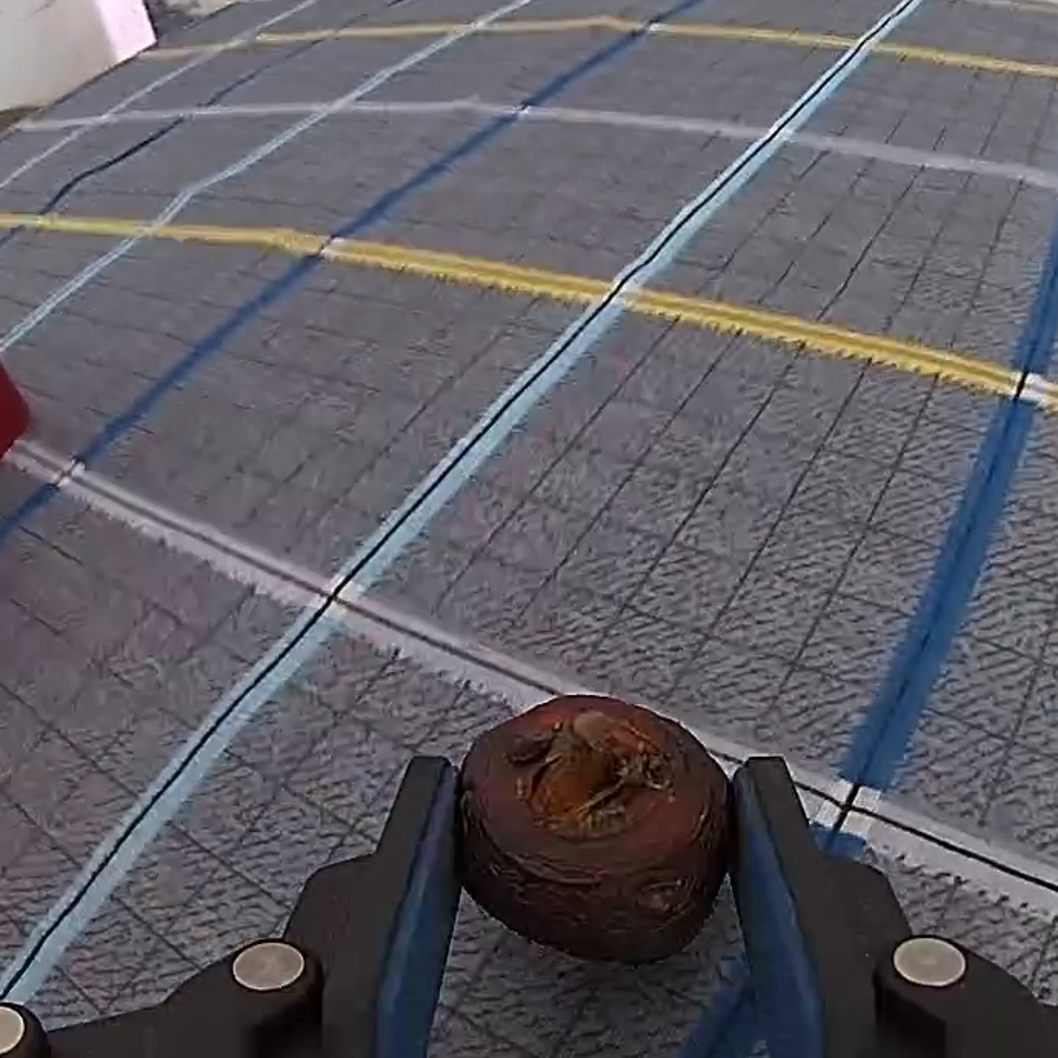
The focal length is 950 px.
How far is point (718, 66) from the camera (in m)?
0.350
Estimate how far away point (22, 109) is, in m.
1.386
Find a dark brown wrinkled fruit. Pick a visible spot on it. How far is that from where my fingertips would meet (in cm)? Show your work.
Where the fingertips would meet: at (604, 806), depth ≈ 12.9 cm
Dark brown wrinkled fruit: at (597, 814), depth ≈ 10.8 cm
Ahead = object depth - fingertip depth = 10.8 - 12.9 = -2.1 cm
Right of the fingertips ≈ -0.1 cm
Down from the fingertips ≈ -0.5 cm
Total distance = √(ahead² + right² + down²) = √((-2.1)² + (-0.1)² + (-0.5)²) = 2.2 cm
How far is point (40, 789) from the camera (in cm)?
15.6
